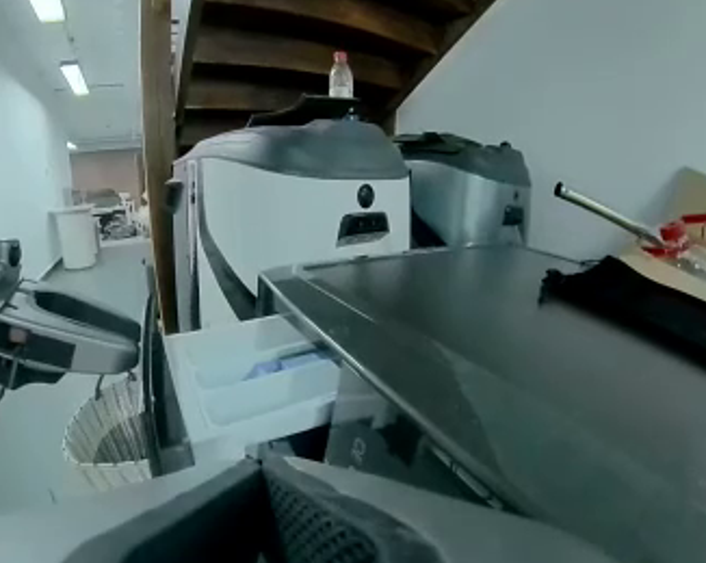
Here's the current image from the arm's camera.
Query: I need to know which of the surface at <206, 133> and the surface at <182, 527> is farther from the camera.
Result: the surface at <206, 133>
Query: What's the z-distance of the surface at <31, 139> from the camera?
Result: 2.3 m
Query: Say the depth of the surface at <63, 96>.
Result: 2.9 m
Query: Given the surface at <61, 403> and the surface at <189, 219>, return the one closer to the camera.
Result: the surface at <189, 219>
Query: What distance separates the surface at <284, 83> from the camera?
Result: 1.5 m
Query: How far would I have to move to get from the surface at <206, 133> to the surface at <61, 403> in a straight line?
Result: 1.6 m
